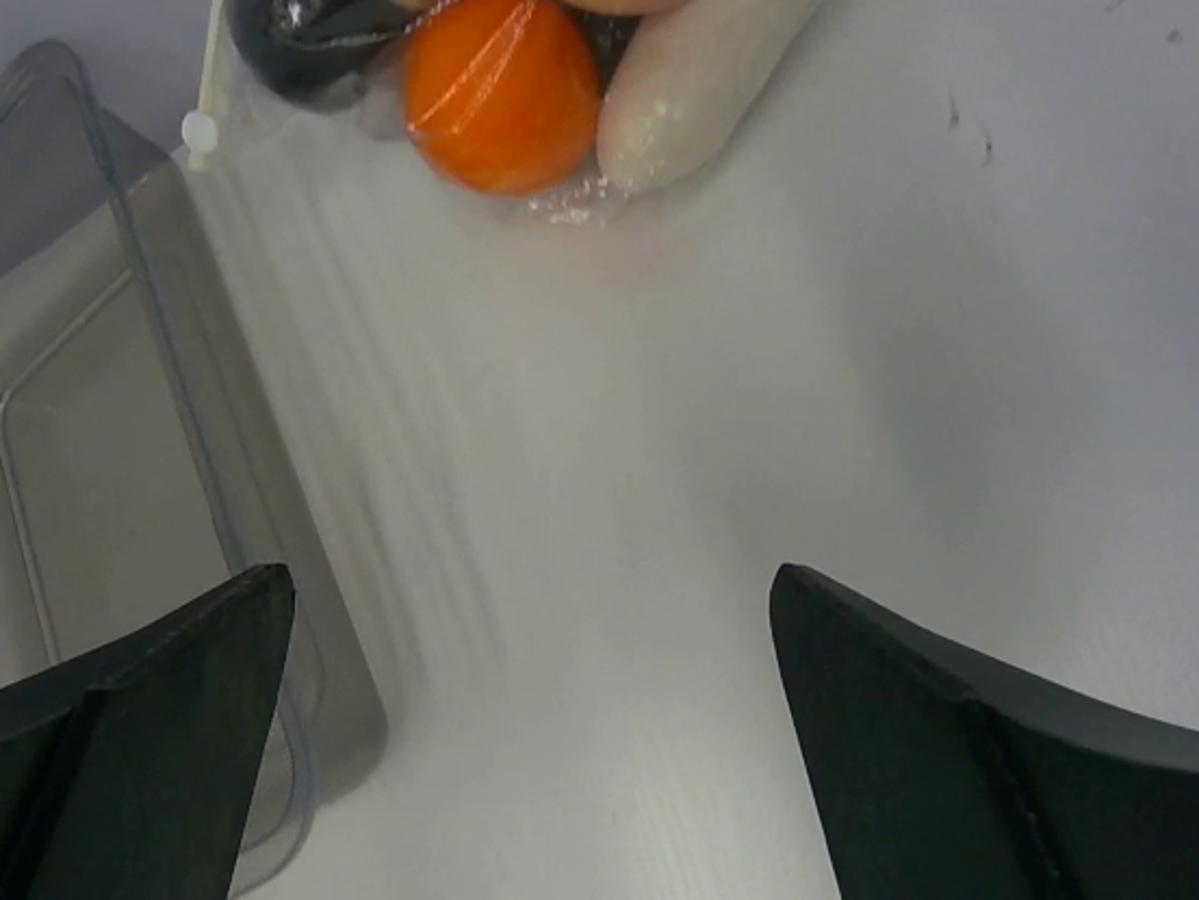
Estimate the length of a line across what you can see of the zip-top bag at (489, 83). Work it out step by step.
Physical size: about 18.8 cm
Edges: (265, 83), (766, 83)
Size in the image = 766 - 265 = 501 px
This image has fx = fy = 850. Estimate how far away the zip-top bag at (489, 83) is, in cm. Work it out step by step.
Distance = focal length * physical size / size in the image = 850 * 18.8 / 501 = 31.9 cm
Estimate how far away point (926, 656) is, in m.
0.100
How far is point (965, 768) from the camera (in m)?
0.084
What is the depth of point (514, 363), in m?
0.378
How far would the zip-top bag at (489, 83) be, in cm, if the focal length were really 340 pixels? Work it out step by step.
Distance = focal length * physical size / size in the image = 340 * 18.8 / 501 = 12.8 cm
